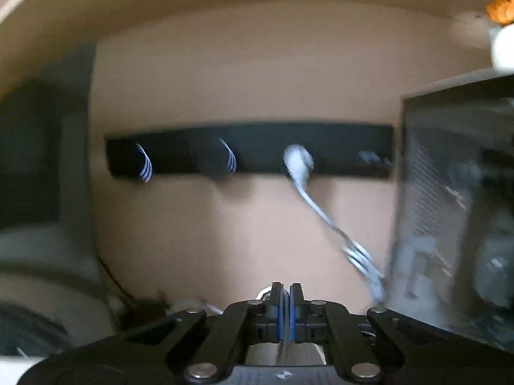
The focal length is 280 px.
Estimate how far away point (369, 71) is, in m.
0.29
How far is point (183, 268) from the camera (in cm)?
42.7
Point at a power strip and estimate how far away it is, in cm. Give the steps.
Position in the image: (252, 151)
Endpoints: (249, 122), (250, 173)
Size in pixels = sqrt((250 - 249)^2 + (173 - 122)^2) = 51 px
Physical size: about 6.6 cm
Distance = focal length * physical size / size in pixels = 280 * 6.6 / 51 = 36.2 cm
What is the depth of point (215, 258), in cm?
41.4
